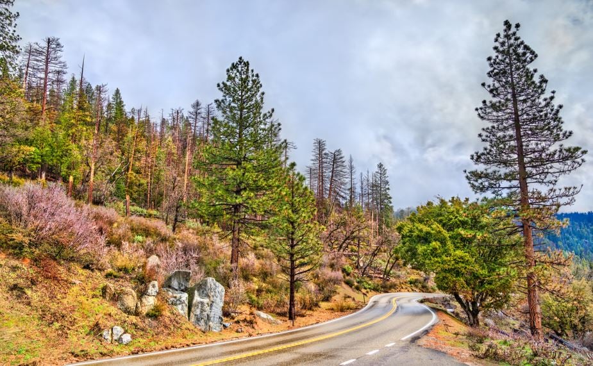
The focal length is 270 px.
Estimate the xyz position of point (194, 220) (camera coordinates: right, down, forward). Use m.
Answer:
(-12.34, 4.58, 32.81)

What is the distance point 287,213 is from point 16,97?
20048mm

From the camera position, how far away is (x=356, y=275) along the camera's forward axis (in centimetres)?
3784

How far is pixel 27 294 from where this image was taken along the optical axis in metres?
8.37

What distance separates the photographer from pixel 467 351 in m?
9.62

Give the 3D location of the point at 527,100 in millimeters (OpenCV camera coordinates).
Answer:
(13443, -4780, 15781)

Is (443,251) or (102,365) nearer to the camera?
(102,365)

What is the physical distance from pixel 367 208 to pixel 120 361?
67.9 meters

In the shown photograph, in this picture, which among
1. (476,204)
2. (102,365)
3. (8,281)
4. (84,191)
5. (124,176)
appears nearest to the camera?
(102,365)

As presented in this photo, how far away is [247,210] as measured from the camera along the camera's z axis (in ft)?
57.9

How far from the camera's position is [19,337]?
23.6 ft

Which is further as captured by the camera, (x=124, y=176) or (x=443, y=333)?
(x=124, y=176)

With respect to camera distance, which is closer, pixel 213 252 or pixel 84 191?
pixel 213 252

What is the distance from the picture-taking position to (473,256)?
19.0 meters

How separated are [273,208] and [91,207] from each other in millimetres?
11324

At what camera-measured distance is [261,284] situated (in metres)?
18.7

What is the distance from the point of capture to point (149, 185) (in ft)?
125

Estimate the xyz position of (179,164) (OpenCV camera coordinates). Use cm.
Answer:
(-1839, -291, 4247)

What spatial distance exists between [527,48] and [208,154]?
20.1m

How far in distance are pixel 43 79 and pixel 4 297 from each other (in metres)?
35.7

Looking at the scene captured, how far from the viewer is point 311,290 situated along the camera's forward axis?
21656 millimetres

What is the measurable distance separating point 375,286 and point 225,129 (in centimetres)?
3046

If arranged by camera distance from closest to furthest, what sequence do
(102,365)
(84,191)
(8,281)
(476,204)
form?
(102,365) → (8,281) → (476,204) → (84,191)
